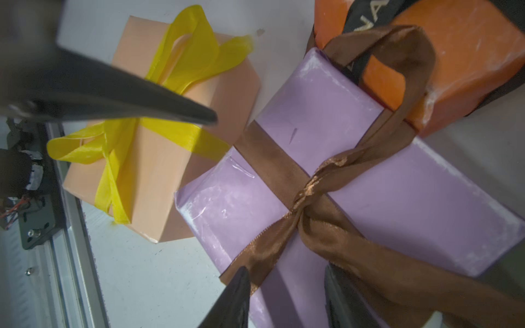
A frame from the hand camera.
(1) Compared with the brown ribbon at [405, 303], is the orange box at [168, 166] on the right or the left in the picture?
A. left
B. right
Solution: A
(2) Select farther or closer: relative to the camera, which way must the yellow bow at [104, 140] move to reach the brown ribbon at [405, 303]?
A. farther
B. closer
Solution: B
(3) Does moving the lilac box at [449, 227] to where the orange box at [168, 166] is mean moving it farther from the camera or closer to the camera?
A. farther
B. closer
Solution: A
(4) To get to the brown ribbon at [405, 303] in this view, which way must the yellow bow at [104, 140] slide, left or right?
A. left
B. right
Solution: B
(5) Would moving right or moving left take the gripper away from the lilac box at [449, 227]?
A. left
B. right
Solution: A
